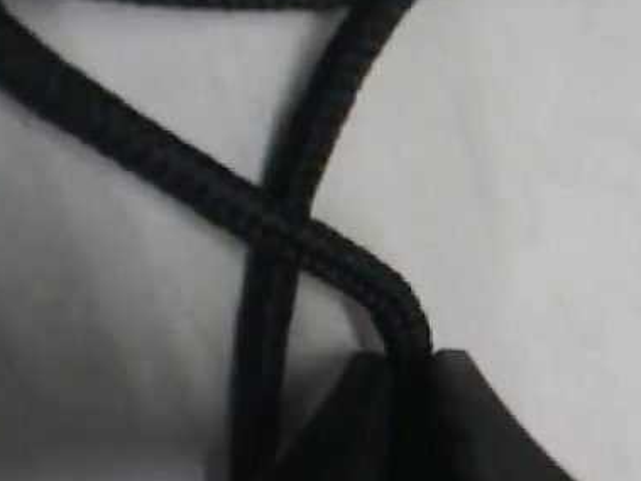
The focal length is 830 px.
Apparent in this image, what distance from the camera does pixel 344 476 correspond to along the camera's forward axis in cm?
8.1

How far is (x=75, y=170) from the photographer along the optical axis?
0.307ft

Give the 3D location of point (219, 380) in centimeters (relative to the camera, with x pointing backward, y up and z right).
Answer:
(-10.6, -1.7, -1.3)

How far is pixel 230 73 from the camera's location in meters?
0.099

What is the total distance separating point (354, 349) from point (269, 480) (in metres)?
0.036

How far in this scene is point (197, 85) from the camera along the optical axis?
3.85 inches

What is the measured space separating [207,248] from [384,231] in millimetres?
27

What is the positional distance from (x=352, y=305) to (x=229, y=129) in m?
0.030

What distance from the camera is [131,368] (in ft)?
0.331

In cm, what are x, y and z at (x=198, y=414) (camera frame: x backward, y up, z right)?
(-10.6, -2.1, -1.5)

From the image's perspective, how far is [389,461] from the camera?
10.3cm

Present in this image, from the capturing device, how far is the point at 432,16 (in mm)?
111

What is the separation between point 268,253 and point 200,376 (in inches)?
0.72

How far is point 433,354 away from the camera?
0.371ft

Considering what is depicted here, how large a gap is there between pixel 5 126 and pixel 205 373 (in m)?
0.037

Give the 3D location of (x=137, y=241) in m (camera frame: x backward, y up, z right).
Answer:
(-0.098, 0.000, -0.021)

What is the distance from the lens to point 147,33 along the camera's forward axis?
9.4cm
